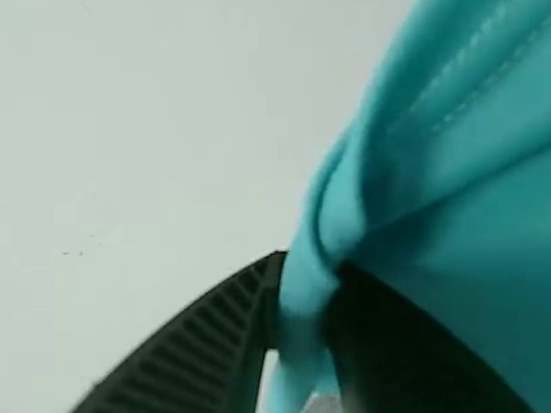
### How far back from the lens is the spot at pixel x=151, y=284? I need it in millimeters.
About 327 millimeters from the camera.

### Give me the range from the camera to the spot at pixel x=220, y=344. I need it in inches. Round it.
It's about 4 inches away.

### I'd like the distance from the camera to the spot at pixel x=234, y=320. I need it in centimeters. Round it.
Estimated at 11 centimeters.

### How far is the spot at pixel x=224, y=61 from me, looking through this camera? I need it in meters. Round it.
Estimated at 0.26 meters.

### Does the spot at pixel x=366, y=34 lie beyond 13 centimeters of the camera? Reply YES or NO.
YES.

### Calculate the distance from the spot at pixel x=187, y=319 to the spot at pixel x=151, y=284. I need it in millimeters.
Looks like 222 millimeters.

